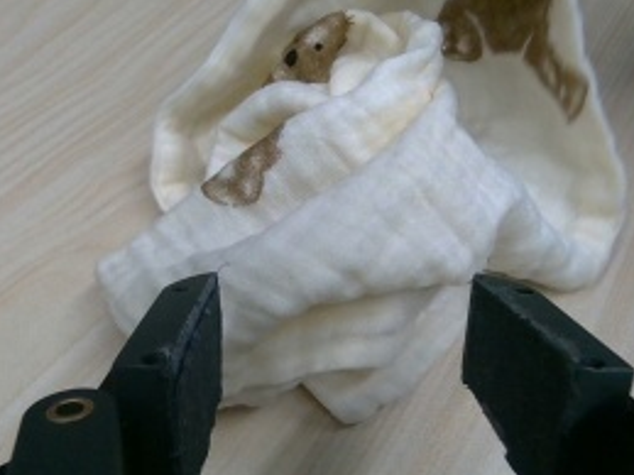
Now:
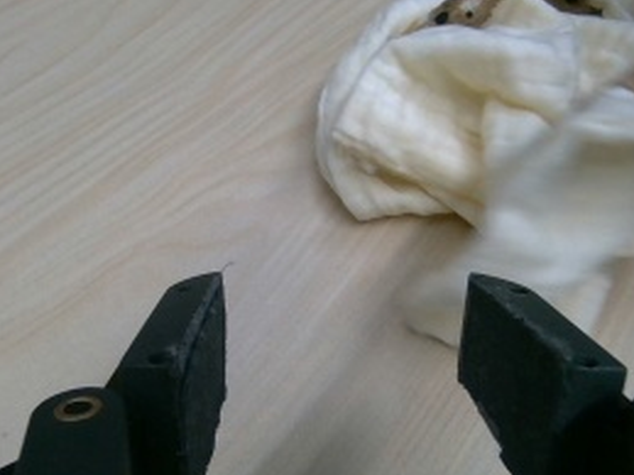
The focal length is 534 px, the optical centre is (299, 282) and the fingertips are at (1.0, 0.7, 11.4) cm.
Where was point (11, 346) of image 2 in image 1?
out of view
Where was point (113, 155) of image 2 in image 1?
[31, 159]
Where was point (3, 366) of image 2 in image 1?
out of view
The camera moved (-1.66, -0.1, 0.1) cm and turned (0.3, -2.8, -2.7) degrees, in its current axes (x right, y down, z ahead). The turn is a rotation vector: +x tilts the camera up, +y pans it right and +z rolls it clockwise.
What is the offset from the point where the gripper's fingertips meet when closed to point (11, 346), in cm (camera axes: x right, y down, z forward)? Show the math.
Match in image 1: out of view, so can't triangulate
Depth by eye: about 15.0 cm
Right of the camera = (x - centre x) * depth / focal length = (11 - 299) * 15.0 / 534 = -8.1 cm
Down from the camera = (y - centre y) * depth / focal length = (346 - 282) * 15.0 / 534 = 1.8 cm
From the fingertips = (right, down, depth) - fingertips = (-8.1, 1.8, 15.0) - (1.0, 0.7, 11.4) = (-9.1, 1.1, 3.6) cm
Between the fingers? no
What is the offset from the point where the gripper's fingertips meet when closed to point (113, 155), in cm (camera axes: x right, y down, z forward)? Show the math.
Match in image 1: (31, 159)
Lens distortion: small
Corrected for the turn = (31, 159) rotated by (-0.3, 2.8, 2.7) degrees = (69, 153)
Parallax in x = 69 - 113 = -44 px
Pixels from centre = 69 - 299 = -230 px
Depth = (focal length * move right - pixels from centre * move ahead) / parallax = (534 * (-1.66) - (-230) * 0.1) / (-44) = (-886.44 - (-23)) / (-44) = -863.44 / (-44) = 19.6 cm
Right of the camera = (x - centre x) * depth / focal length = (113 - 299) * 19.6 / 534 = -6.8 cm
Down from the camera = (y - centre y) * depth / focal length = (155 - 282) * 19.6 / 534 = -4.7 cm
From the fingertips = (right, down, depth) - fingertips = (-6.8, -4.7, 19.6) - (1.0, 0.7, 11.4) = (-7.8, -5.4, 8.2) cm
Between the fingers? no
